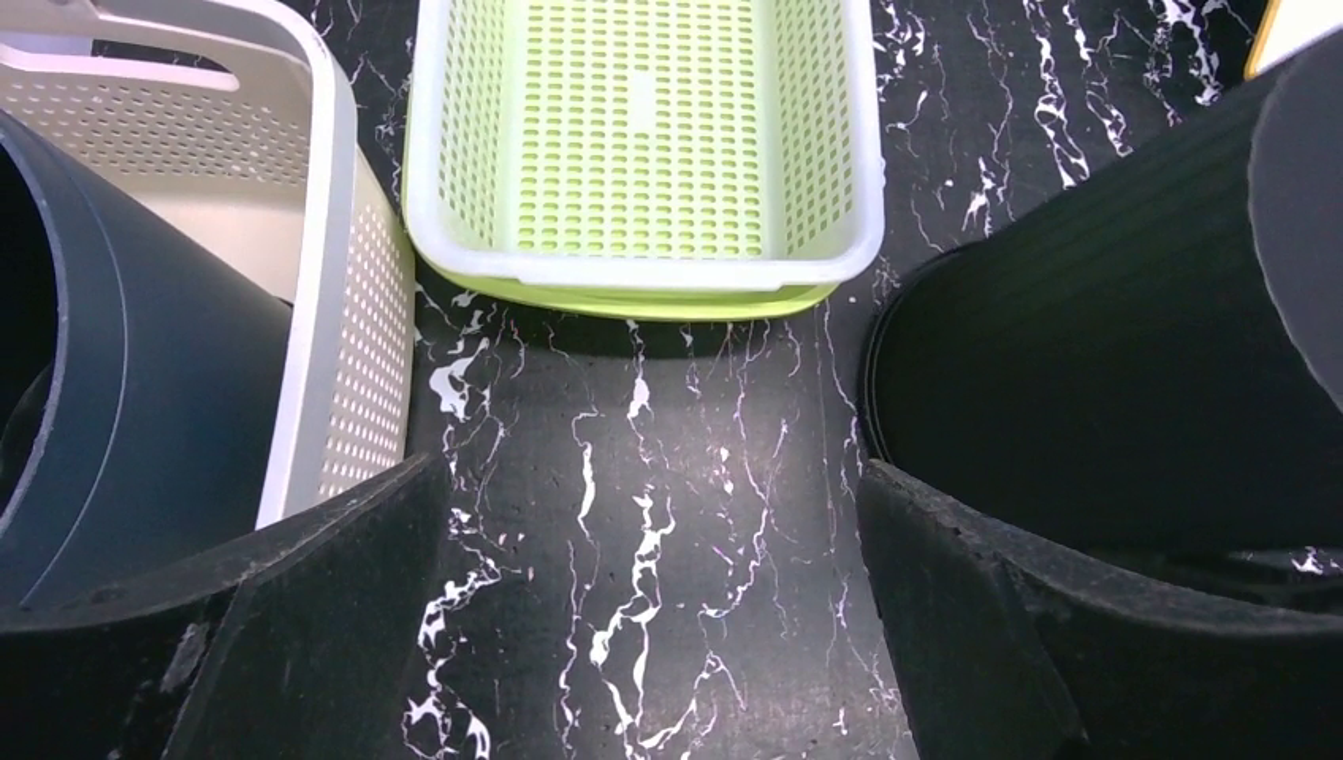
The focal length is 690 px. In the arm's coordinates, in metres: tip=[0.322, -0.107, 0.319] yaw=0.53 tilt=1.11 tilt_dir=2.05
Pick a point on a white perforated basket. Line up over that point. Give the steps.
White perforated basket: at (225, 141)
Spot straight below the gripper: (608, 524)
Offset right in the image ≈ -0.229 m
Offset up in the image ≈ 0.213 m
Image right, in the arm's axes = (cos(yaw), sin(yaw)) = (cos(0.53), sin(0.53)) = (0.863, 0.506)
Image up, in the arm's axes = (-sin(yaw), cos(yaw)) = (-0.506, 0.863)
Move = offset right · image right + offset up · image up = -0.229 · (0.863, 0.506) + 0.213 · (-0.506, 0.863) = (-0.305, 0.068) m
Target = tip + move = (0.322, -0.107) + (-0.305, 0.068) = (0.017, -0.039) m
Distance to move = √((-0.305)² + 0.068²) = 0.312 m
Lined up before the move (within 0.02 m)? 0.312 ≥ 0.02, so no
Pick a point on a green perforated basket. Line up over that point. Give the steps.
Green perforated basket: at (645, 146)
Spot straight below the gripper: (608, 524)
Offset right in the image ≈ 0.020 m
Offset up in the image ≈ 0.266 m
Image right, in the arm's axes = (cos(yaw), sin(yaw)) = (cos(0.53), sin(0.53)) = (0.863, 0.506)
Image up, in the arm's axes = (-sin(yaw), cos(yaw)) = (-0.506, 0.863)
Move = offset right · image right + offset up · image up = 0.020 · (0.863, 0.506) + 0.266 · (-0.506, 0.863) = (-0.117, 0.240) m
Target = tip + move = (0.322, -0.107) + (-0.117, 0.240) = (0.205, 0.133) m
Distance to move = √((-0.117)² + 0.240²) = 0.267 m
Lined up before the move (within 0.02 m)? 0.267 ≥ 0.02, so no
